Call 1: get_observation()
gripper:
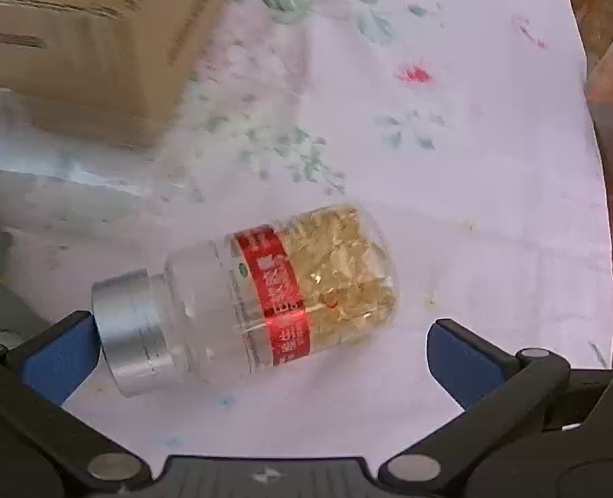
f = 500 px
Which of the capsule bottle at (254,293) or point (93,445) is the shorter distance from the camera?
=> Point (93,445)
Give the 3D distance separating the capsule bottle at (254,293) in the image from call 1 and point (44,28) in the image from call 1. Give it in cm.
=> 11.3 cm
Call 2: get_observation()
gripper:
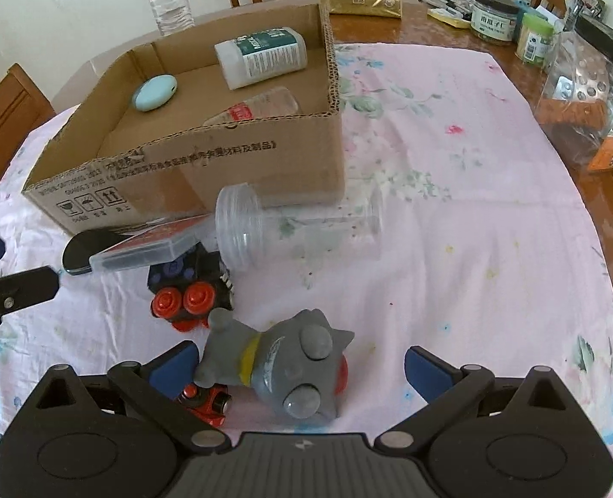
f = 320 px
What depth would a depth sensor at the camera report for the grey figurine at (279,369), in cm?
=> 11.8 cm
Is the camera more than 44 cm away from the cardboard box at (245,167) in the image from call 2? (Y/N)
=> N
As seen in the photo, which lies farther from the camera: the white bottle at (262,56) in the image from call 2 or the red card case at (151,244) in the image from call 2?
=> The white bottle
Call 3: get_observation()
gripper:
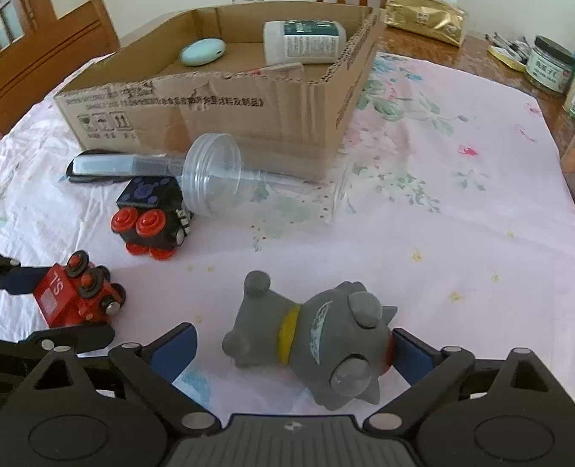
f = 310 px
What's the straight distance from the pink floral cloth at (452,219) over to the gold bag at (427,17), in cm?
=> 40.3 cm
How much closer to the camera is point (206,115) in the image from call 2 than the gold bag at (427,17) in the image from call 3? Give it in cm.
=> 10.3 cm
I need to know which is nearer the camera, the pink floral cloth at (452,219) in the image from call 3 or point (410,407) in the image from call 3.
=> Point (410,407) in the image from call 3
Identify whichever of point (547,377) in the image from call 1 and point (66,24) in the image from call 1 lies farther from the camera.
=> Point (66,24) in the image from call 1
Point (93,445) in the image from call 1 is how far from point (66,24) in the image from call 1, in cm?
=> 13.6 cm
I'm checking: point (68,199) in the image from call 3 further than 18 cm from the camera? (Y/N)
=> Y
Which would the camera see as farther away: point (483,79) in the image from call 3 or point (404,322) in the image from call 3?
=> Point (483,79) in the image from call 3
